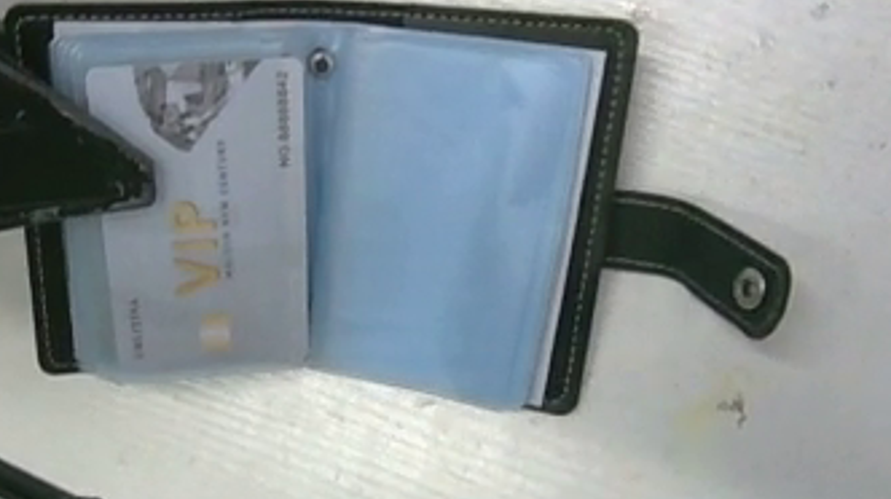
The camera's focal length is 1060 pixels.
**Question:** To put the white card at 210,261 dead centre, is aiming the camera a bit more to the right the correct fix?
(A) yes
(B) no
**Answer:** (B)

**Question:** The white card at 210,261 sits toward which compass direction, west or east, if this photo was taken with the camera level and looking south?
(A) west
(B) east
**Answer:** (B)

